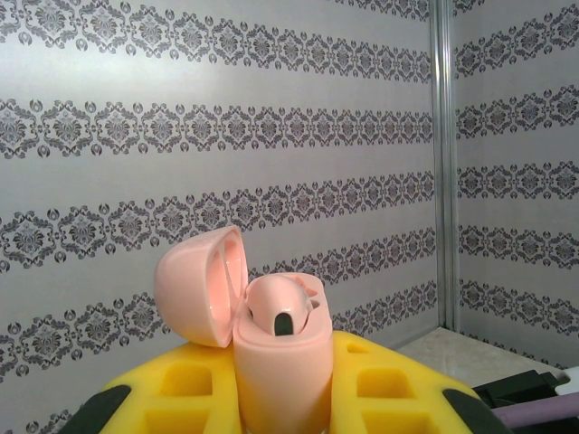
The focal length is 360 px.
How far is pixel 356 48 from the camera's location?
704 millimetres

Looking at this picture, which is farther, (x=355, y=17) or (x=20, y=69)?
(x=355, y=17)

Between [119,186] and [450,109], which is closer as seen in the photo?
[119,186]

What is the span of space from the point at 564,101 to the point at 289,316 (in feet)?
2.603

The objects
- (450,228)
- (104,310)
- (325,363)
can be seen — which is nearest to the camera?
(325,363)

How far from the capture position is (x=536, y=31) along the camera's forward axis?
25.91 inches

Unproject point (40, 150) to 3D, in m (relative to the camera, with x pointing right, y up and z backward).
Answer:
(-0.305, 0.087, -0.441)

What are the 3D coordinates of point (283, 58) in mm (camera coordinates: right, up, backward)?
(0, 282, -618)

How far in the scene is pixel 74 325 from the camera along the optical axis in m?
0.471

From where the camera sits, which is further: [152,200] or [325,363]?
[152,200]

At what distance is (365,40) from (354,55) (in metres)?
0.047

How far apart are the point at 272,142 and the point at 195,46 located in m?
0.190

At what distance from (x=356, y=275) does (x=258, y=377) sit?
27.31 inches

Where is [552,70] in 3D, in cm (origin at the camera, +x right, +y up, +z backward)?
(49.2, 27.3, -64.3)

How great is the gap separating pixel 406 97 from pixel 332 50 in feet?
0.717

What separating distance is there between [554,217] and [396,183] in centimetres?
30.0

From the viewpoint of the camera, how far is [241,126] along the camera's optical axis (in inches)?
22.95

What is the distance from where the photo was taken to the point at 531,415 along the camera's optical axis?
142 mm

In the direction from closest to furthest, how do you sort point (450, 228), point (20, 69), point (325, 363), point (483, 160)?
point (325, 363), point (20, 69), point (483, 160), point (450, 228)

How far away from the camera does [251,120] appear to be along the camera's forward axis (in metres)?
0.593

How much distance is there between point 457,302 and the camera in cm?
86.8

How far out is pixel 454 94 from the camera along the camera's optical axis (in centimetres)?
80.8

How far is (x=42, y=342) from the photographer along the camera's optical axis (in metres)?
0.453
